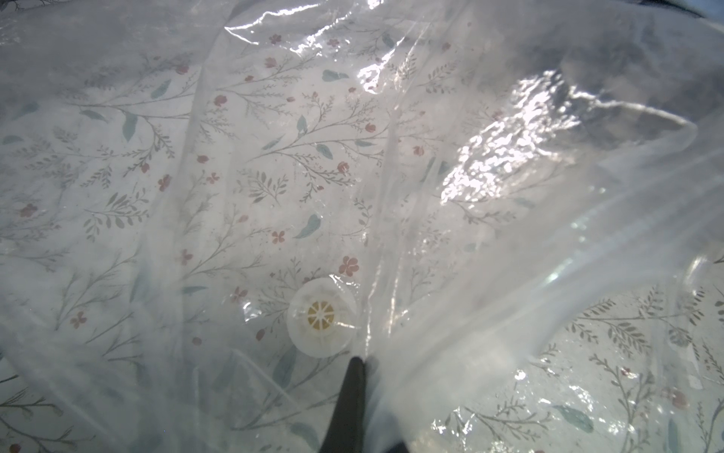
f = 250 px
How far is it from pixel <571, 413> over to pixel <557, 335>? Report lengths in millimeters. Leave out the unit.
47

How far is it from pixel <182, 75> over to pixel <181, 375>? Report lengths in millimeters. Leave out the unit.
304

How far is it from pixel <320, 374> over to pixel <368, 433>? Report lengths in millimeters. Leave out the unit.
137

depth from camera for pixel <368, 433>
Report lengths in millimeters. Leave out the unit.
64

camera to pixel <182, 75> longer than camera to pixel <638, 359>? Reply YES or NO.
YES

